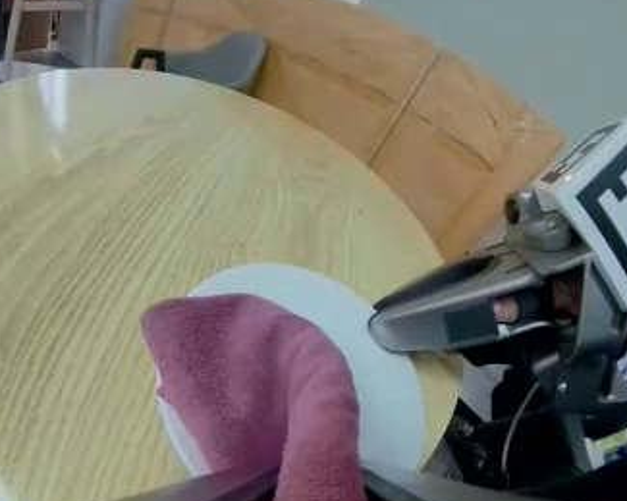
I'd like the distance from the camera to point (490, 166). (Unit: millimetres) Around 759 millimetres.
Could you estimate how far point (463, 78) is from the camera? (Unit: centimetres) Maybe 72.3 centimetres.
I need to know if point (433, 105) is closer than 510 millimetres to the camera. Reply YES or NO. NO.
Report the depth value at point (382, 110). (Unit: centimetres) Point (382, 110) sits about 87.6 centimetres away.
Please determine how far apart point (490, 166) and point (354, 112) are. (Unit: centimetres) Best guess: 44.8 centimetres.
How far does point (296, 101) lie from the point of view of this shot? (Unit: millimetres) Point (296, 101) sits about 1016 millimetres away.
